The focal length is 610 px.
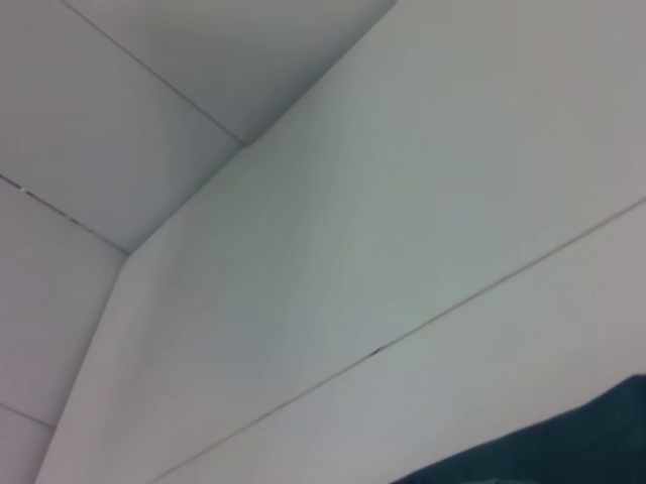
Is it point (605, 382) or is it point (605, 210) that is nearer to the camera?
point (605, 382)

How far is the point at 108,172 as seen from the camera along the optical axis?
1121 mm

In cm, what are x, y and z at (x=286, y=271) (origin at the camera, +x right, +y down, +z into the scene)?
(-4.6, 2.9, 65.6)

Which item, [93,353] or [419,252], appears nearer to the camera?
[419,252]

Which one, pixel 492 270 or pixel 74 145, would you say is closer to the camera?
pixel 492 270

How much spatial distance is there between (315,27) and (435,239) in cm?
53.4

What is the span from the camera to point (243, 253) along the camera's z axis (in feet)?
2.57

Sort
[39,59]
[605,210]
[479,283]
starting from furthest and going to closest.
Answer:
[39,59] > [479,283] > [605,210]

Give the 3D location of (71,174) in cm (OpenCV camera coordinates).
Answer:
(-47.2, -12.9, 113.1)

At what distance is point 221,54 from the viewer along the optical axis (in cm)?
94.2

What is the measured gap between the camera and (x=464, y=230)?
18.08 inches

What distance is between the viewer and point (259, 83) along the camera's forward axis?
970 millimetres

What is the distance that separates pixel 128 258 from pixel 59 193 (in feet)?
0.62

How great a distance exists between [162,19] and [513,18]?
0.55 m

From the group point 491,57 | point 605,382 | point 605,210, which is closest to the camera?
point 605,382

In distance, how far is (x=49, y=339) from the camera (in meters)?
1.07

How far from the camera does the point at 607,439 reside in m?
0.29

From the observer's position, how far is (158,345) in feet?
2.75

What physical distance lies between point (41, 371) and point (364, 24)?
0.76 m

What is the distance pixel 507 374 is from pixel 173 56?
778 mm

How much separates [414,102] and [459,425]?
38.1cm

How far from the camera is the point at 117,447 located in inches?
29.63

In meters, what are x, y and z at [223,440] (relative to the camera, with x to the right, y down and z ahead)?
(-0.096, 0.179, 0.562)
